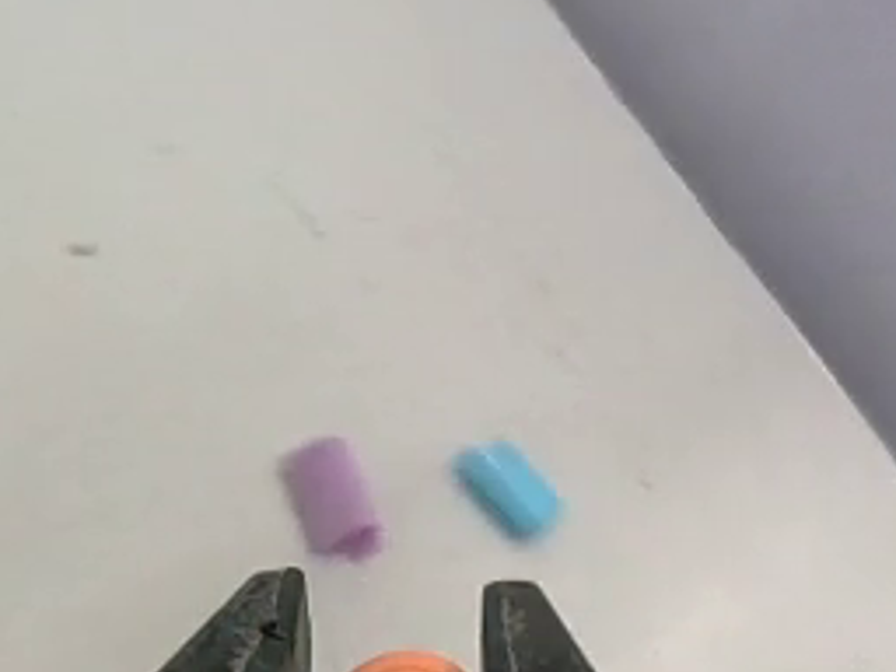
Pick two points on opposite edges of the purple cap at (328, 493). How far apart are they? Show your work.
True size: about 4.6 cm
Endpoints: (309, 442), (353, 557)
Size in the image = sqrt((353 - 309)^2 + (557 - 442)^2) = 123 px
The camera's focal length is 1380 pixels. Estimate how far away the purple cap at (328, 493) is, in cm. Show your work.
Distance from the camera = focal length * true size / size in the image = 1380 * 4.6 / 123 = 51.6 cm
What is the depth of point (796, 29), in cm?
76.7
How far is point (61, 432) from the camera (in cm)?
47.1
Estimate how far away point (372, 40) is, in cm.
69.0
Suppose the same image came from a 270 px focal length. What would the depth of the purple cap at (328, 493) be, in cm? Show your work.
Distance from the camera = focal length * true size / size in the image = 270 * 4.6 / 123 = 10.1 cm
